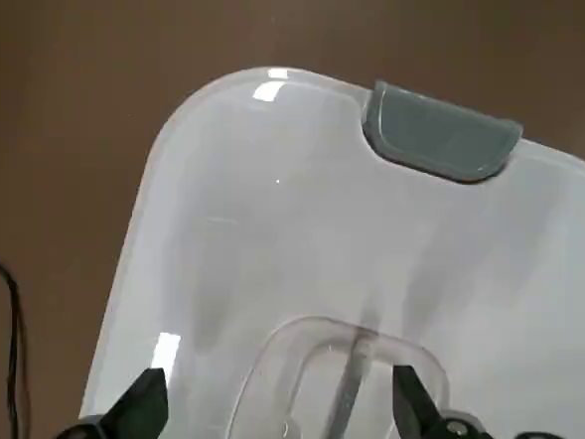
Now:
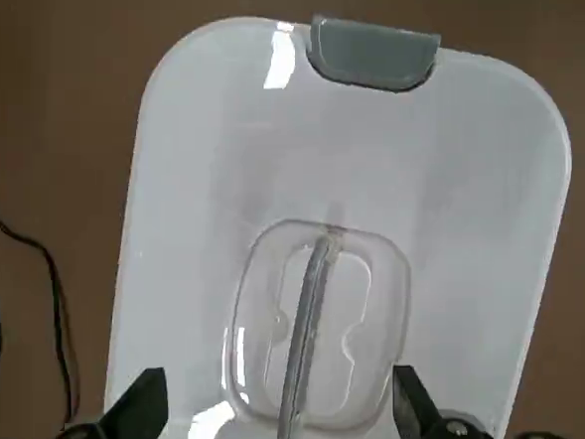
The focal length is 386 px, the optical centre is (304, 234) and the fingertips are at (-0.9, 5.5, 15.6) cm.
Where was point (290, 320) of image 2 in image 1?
[301, 431]
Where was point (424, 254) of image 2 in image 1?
[468, 373]
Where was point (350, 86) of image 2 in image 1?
[407, 169]
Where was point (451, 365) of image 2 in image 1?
out of view
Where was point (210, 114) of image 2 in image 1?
[232, 179]
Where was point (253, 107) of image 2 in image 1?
[286, 178]
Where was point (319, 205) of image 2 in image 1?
[353, 303]
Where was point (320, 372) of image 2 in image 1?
out of view
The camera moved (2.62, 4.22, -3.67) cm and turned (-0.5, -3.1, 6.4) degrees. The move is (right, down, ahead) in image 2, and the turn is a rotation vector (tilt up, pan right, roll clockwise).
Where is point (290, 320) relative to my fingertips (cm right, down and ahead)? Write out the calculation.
Match in image 1: (301, 431)
Lens distortion: small
With the camera's turn undone = (301, 431) rotated by (0.5, 3.1, -6.4) degrees = (344, 425)
Shift in y = 425 − 320 = 105 px
Pixels from centre = 425 − 234 = 191 px
Depth = (focal length × move down − pixels from centre × move ahead) ÷ shift = (386 × 4.22 − 191 × (-3.67)) ÷ 105 = (1628.92 − (-700.97)) ÷ 105 = 2329.89 ÷ 105 = 22.2 cm
Right of the camera = (x − centre x) × depth ÷ focal length = (290 − 304) × 22.2 ÷ 386 = -0.8 cm
Down from the camera = (y − centre y) × depth ÷ focal length = (320 − 234) × 22.2 ÷ 386 = 4.9 cm
Offset = (right, down, depth) − fingertips = (-0.8, 4.9, 22.2) − (-0.9, 5.5, 15.6) = (0.1, -0.6, 6.6) cm
Between the fingers? no
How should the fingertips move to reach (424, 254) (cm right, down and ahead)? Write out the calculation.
Match in image 1: (468, 373)
Lens distortion: small
With the camera's turn undone = (468, 373) rotated by (0.5, 3.1, -6.4) degrees = (507, 352)
Shift in y = 352 − 254 = 98 px
Pixels from centre = 352 − 234 = 118 px
Depth = (focal length × move down − pixels from centre × move ahead) ÷ shift = (386 × 4.22 − 118 × (-3.67)) ÷ 98 = (1628.92 − (-433.06)) ÷ 98 = 2061.98 ÷ 98 = 21.0 cm
Right of the camera = (x − centre x) × depth ÷ focal length = (424 − 304) × 21.0 ÷ 386 = 6.5 cm
Down from the camera = (y − centre y) × depth ÷ focal length = (254 − 234) × 21.0 ÷ 386 = 1.1 cm
Offset = (right, down, depth) − fingertips = (6.5, 1.1, 21.0) − (-0.9, 5.5, 15.6) = (7.4, -4.4, 5.4) cm
Between the fingers? no
